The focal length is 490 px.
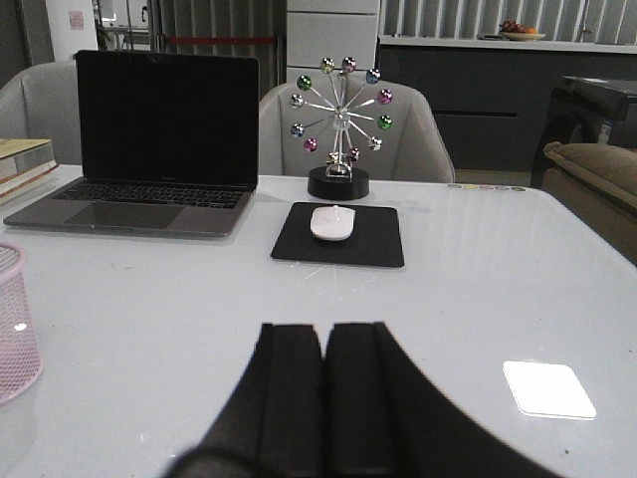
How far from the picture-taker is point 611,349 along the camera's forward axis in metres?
0.450

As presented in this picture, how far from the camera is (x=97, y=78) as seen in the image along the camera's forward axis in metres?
0.800

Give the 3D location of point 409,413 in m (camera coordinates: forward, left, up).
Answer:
(0.084, -0.016, -0.032)

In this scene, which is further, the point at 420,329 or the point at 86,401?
the point at 420,329

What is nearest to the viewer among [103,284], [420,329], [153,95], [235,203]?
[420,329]

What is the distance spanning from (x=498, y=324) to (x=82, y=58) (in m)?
0.732

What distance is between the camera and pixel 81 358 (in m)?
0.413

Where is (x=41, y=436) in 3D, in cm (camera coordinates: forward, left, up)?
(33.7, 18.7, -14.2)

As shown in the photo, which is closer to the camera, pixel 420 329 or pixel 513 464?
pixel 513 464

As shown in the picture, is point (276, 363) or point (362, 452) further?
point (276, 363)

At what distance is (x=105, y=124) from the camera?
81.8 cm

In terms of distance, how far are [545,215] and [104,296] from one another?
2.080 ft

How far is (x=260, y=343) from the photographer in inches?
4.30

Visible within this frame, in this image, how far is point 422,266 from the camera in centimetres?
58.9

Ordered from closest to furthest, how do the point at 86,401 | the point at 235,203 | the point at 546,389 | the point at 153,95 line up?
the point at 86,401
the point at 546,389
the point at 235,203
the point at 153,95

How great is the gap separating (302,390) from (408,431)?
0.021 meters

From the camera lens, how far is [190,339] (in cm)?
44.3

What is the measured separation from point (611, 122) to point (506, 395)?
5.129 ft

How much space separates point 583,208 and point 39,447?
142.2cm

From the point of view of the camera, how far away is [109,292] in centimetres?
51.3

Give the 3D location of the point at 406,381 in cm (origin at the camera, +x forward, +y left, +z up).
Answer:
(9.3, -1.7, -2.9)

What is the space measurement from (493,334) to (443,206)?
351mm

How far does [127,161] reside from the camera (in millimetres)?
830
